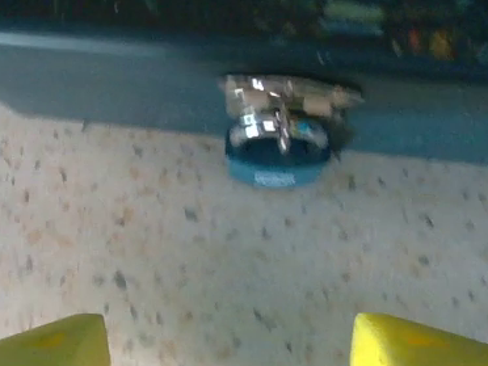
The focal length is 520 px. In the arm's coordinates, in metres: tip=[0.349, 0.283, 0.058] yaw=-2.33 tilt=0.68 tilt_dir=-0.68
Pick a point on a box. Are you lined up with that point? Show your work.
Box: pixel (129, 80)
Going straight down, the gripper lands at: (239, 316)
Offset right in the picture: about -0.016 m
Offset up in the picture: about 0.046 m
Picture right, in the arm's axes = (cos(yaw), sin(yaw)) = (cos(-2.33), sin(-2.33)) = (-0.688, -0.725)
Picture up, in the arm's axes = (-sin(yaw), cos(yaw)) = (0.725, -0.688)
Move = offset right * picture right + offset up * picture up = -0.016 * (-0.688, -0.725) + 0.046 * (0.725, -0.688) = (0.044, -0.020) m
Goal = tip + move = (0.349, 0.283) + (0.044, -0.020) = (0.393, 0.263) m
Distance to move = sqrt(0.044^2 + (-0.020)^2) = 0.048 m
Lined up (within 0.02 m)? 0.048 >= 0.02, so no
